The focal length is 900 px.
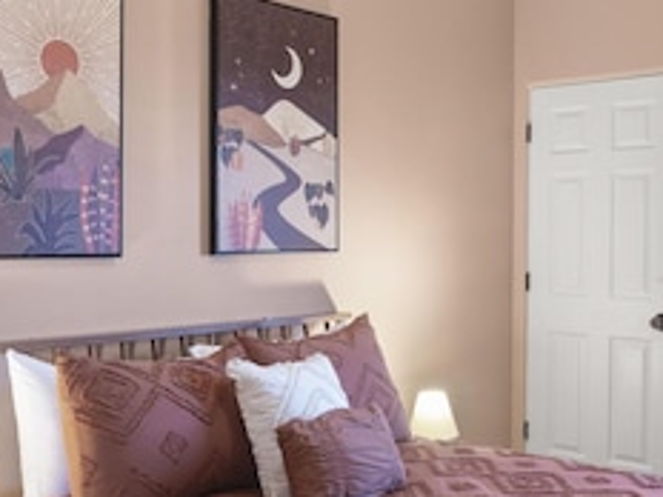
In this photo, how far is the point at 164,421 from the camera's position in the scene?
7.83 ft

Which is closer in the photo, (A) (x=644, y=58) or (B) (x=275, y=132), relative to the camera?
(B) (x=275, y=132)

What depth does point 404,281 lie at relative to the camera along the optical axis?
395 centimetres

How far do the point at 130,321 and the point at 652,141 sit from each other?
2473 mm

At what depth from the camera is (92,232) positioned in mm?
2852

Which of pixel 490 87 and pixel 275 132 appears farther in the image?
pixel 490 87

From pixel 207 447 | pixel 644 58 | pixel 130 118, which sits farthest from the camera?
pixel 644 58

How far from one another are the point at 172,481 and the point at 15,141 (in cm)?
108

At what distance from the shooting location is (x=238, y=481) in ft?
8.24

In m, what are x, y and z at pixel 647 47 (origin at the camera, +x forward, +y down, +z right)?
(4.01, -0.91, 1.44)

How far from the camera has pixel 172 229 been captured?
3094 mm

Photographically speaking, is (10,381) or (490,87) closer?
(10,381)

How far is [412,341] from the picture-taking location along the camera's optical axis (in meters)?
4.01

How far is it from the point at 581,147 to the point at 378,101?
1118 millimetres

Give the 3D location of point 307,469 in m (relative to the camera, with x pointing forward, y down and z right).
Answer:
(2.32, 0.56, -0.06)

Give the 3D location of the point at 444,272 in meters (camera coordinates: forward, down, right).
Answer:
(4.15, 0.11, 0.53)

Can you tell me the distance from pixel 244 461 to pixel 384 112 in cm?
184

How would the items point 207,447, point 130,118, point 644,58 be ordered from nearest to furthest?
1. point 207,447
2. point 130,118
3. point 644,58

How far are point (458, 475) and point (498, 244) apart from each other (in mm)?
2006

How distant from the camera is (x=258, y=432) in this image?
2448mm

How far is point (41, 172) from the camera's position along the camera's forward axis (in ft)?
8.92

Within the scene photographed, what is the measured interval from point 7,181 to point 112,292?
49cm

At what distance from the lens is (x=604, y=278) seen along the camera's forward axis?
13.8 feet
